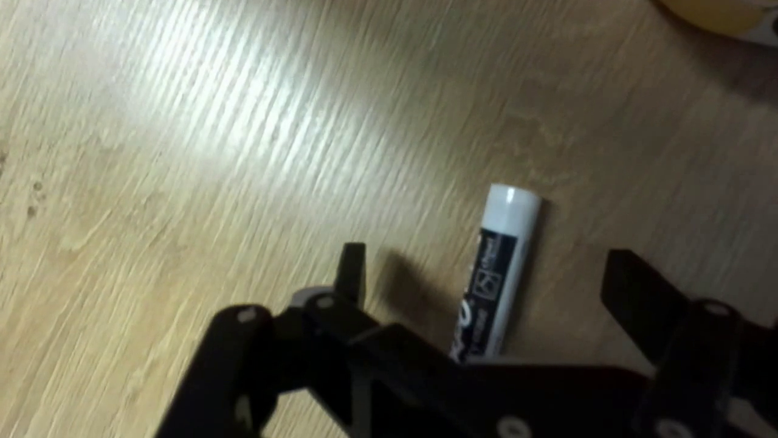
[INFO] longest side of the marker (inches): 2.6
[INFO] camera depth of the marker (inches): 6.6
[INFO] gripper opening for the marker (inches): 0.7
